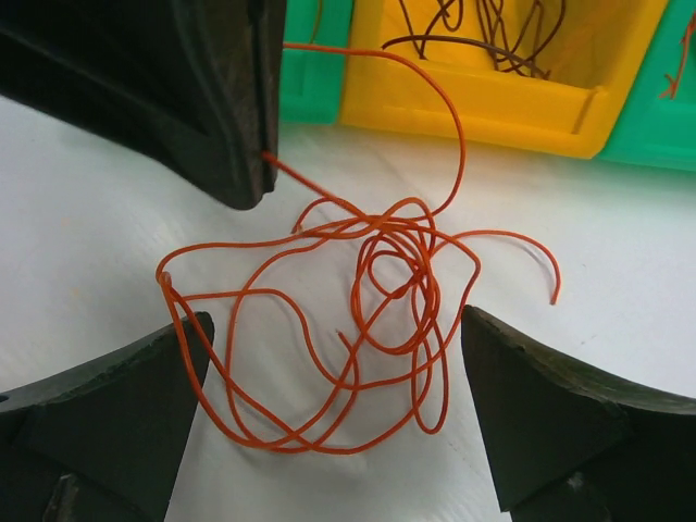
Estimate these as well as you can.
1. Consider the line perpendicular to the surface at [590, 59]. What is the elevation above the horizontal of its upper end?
7 deg.
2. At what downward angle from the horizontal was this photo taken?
67 deg.
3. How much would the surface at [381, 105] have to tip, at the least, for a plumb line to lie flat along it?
40 deg.
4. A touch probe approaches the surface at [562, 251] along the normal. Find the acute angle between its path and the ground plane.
90 deg.
